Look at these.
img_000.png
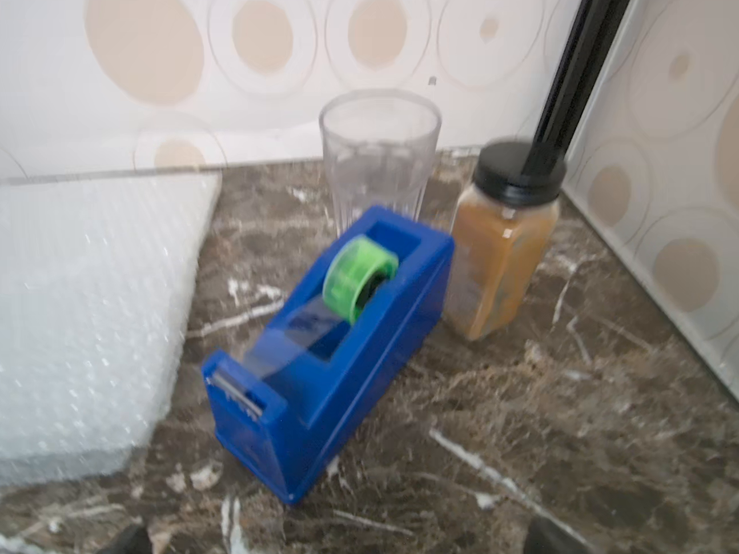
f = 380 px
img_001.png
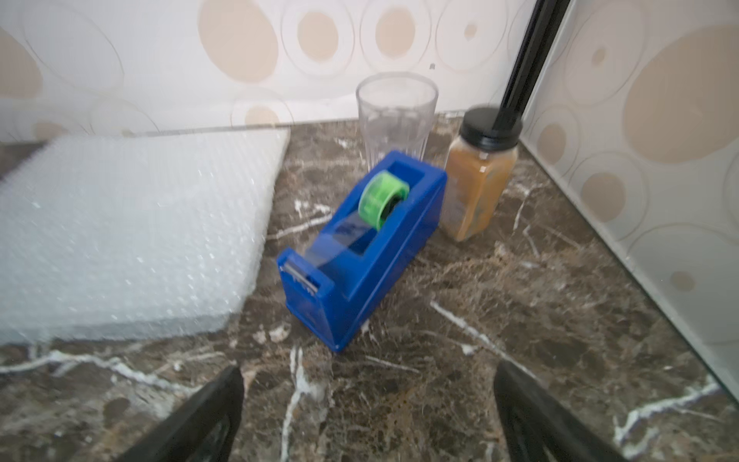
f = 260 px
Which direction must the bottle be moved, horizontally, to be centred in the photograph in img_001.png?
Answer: Left.
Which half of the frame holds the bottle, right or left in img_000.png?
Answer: Right.
